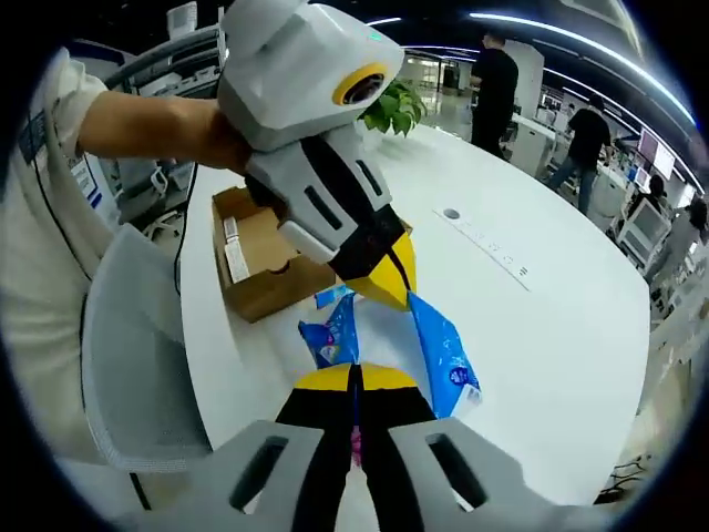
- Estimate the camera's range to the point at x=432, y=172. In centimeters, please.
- approx. 65.9 centimeters
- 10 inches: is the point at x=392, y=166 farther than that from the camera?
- yes
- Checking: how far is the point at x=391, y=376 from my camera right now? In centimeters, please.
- approx. 9.1 centimeters
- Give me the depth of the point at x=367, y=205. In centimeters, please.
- approx. 13.6 centimeters
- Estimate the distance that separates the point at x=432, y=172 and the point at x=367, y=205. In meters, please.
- approx. 0.622 meters
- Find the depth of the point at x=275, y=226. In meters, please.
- approx. 0.479 meters
